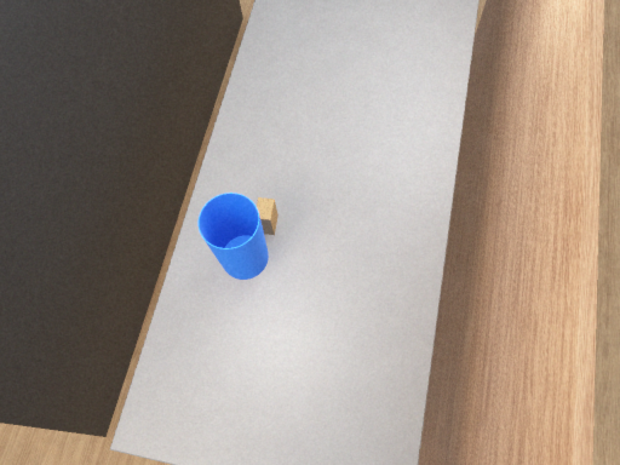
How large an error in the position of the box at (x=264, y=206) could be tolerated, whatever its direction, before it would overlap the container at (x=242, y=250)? 0.8 cm.
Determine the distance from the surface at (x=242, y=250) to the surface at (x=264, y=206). 15.8 cm.
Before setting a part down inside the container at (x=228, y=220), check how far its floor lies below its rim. 18.8 cm.
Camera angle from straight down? 23 deg.
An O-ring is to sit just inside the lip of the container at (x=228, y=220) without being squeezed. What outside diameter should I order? 10.7 cm.
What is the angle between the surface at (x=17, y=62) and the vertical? 0 deg.
